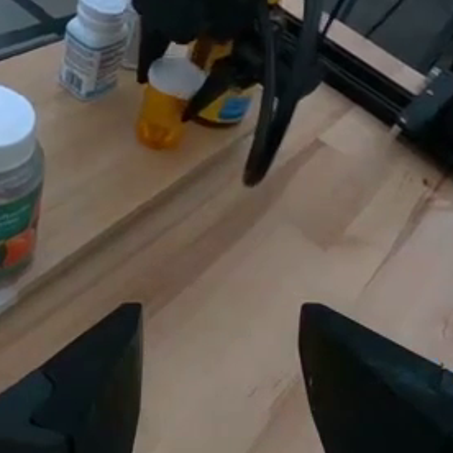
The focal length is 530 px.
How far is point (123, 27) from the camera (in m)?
0.444
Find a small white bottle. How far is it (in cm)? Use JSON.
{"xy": [97, 30], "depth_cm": 42.9}
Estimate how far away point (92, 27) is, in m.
0.427
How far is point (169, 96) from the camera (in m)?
0.416
